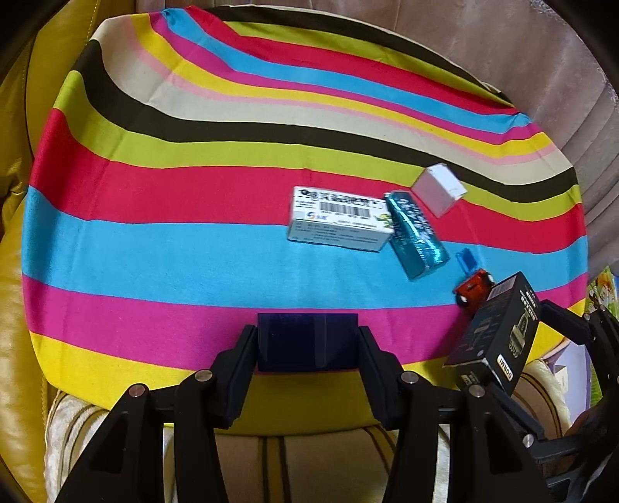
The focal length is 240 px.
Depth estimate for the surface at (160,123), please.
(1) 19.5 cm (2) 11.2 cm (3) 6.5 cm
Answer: 1
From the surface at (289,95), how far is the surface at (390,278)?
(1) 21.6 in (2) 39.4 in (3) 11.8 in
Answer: 3
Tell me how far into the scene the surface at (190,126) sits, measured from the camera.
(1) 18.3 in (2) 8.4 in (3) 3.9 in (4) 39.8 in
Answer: 2
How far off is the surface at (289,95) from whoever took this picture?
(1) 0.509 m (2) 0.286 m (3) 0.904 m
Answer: 2
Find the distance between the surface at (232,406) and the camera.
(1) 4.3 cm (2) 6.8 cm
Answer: 2
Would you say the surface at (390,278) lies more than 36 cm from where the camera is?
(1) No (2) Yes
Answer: 1
